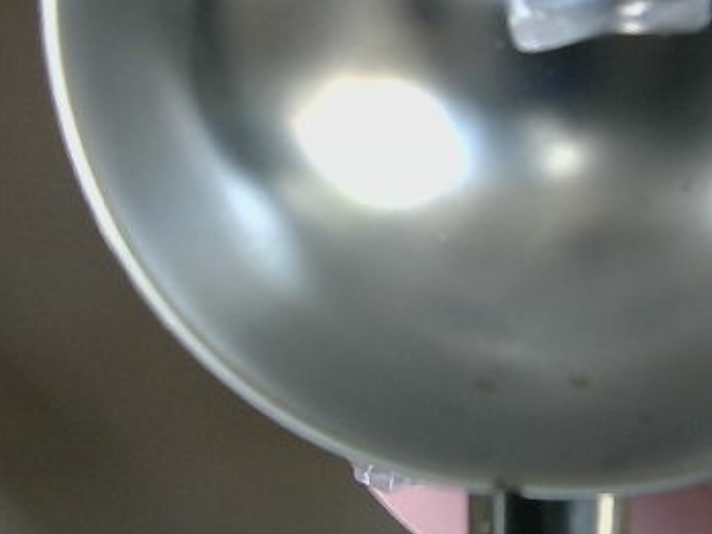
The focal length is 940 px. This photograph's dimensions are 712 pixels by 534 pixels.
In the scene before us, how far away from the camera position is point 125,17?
101 millimetres

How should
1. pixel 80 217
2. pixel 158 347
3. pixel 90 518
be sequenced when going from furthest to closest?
pixel 90 518 → pixel 158 347 → pixel 80 217

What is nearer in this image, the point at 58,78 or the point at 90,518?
the point at 58,78

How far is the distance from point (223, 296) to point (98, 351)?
466 mm

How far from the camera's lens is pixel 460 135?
112 millimetres

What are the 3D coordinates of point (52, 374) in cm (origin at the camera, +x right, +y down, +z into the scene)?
(-17.8, 6.2, 58.2)

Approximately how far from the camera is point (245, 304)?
4.00 inches

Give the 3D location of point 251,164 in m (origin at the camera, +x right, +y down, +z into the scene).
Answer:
(-0.012, -0.012, 0.107)

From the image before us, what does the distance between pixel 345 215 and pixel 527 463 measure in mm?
34

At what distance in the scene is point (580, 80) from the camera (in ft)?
0.36

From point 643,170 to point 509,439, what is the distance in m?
0.04

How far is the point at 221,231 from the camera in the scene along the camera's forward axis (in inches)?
4.06

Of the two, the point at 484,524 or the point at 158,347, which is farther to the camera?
the point at 158,347

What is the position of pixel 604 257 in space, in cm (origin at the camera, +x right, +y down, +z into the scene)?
(2.8, -0.1, 10.6)

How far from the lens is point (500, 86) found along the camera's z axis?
0.11 m

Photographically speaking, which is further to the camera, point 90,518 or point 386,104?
point 90,518

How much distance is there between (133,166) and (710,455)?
67 millimetres

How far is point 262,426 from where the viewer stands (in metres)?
0.54

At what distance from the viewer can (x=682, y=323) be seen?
10.2 cm

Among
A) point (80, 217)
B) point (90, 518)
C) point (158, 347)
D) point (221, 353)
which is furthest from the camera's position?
point (90, 518)

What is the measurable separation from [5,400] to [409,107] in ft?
1.88

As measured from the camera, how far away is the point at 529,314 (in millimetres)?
105
